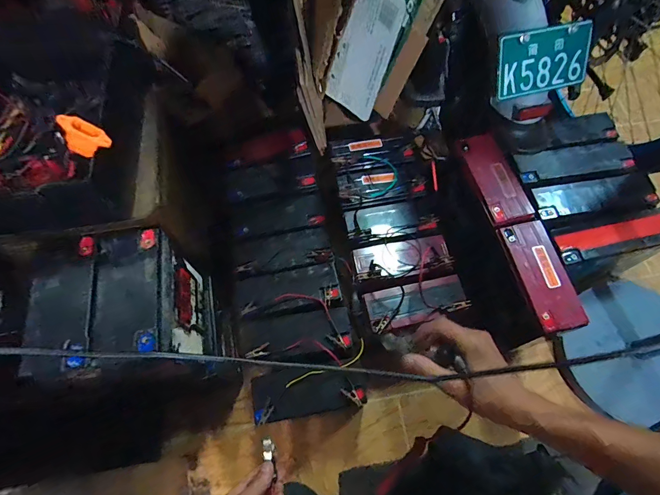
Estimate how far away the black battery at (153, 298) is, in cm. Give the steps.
Edge pixels: (92, 305), (214, 305)
Physical size ~ 18.0 cm
Size in the image = 214 - 92 = 122 px
Focal length ~ 360 px
Depth = focal length * physical size / size in the image = 360 * 18.0 / 122 = 53.1 cm
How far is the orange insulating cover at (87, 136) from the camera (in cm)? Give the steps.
Edge pixels: (54, 117), (111, 145)
Physical size ~ 6.5 cm
Size in the image = sqrt((111 - 54)**2 + (145 - 117)**2) = 64 px
Depth = focal length * physical size / size in the image = 360 * 6.5 / 64 = 36.6 cm
